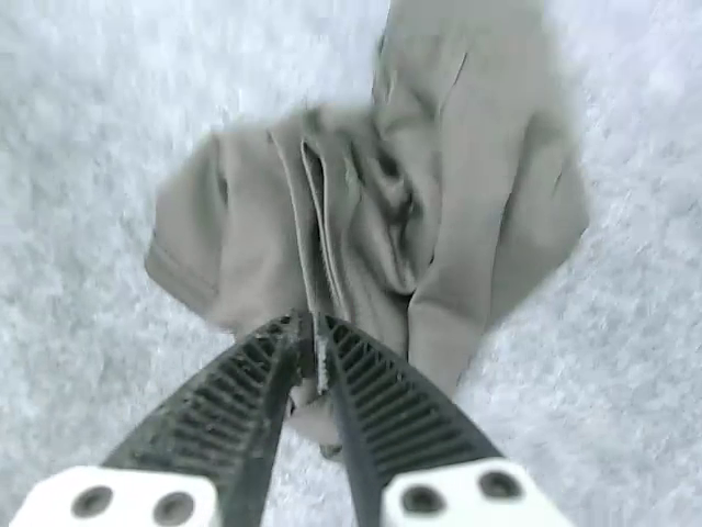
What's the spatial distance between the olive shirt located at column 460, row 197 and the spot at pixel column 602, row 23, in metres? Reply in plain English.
In the real scene, the olive shirt located at column 460, row 197 and the spot at pixel column 602, row 23 are separated by 0.097 metres, point to point.

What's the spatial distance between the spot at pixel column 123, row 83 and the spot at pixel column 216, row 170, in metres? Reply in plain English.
In the real scene, the spot at pixel column 123, row 83 and the spot at pixel column 216, row 170 are separated by 0.058 metres, point to point.

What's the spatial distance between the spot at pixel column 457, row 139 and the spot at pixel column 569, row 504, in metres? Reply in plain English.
In the real scene, the spot at pixel column 457, row 139 and the spot at pixel column 569, row 504 are separated by 0.177 metres, point to point.

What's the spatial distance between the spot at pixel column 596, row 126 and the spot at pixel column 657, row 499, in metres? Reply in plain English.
In the real scene, the spot at pixel column 596, row 126 and the spot at pixel column 657, row 499 are separated by 0.177 metres, point to point.

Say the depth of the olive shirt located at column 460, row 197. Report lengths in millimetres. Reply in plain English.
The olive shirt located at column 460, row 197 sits 205 millimetres from the camera.

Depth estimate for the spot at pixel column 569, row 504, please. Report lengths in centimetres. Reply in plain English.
Relative to the camera, the spot at pixel column 569, row 504 sits at a depth of 23.5 centimetres.

